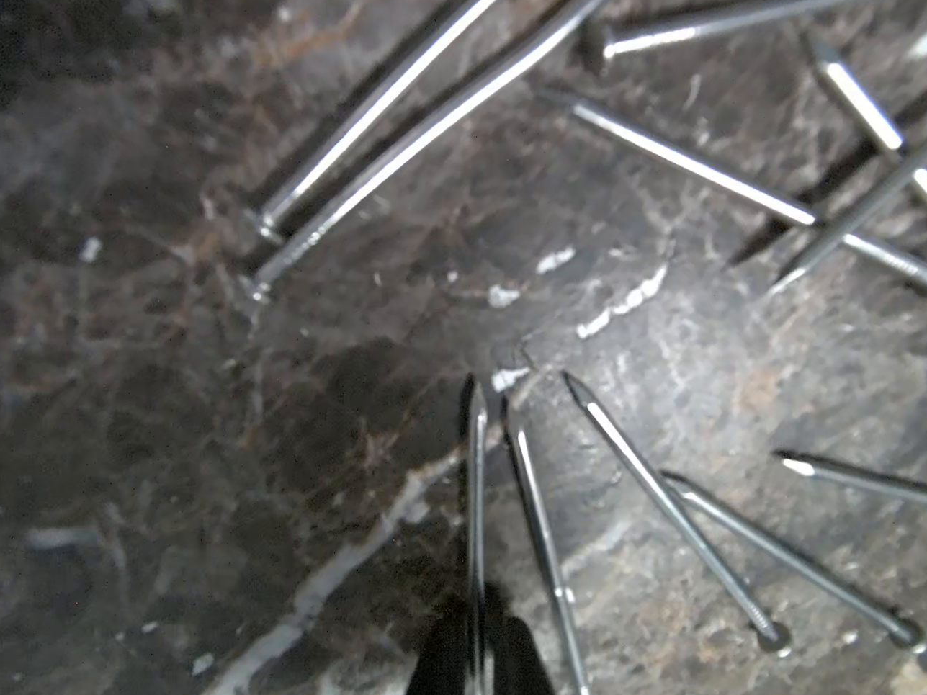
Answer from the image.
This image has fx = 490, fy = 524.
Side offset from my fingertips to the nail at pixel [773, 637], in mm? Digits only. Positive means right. +62
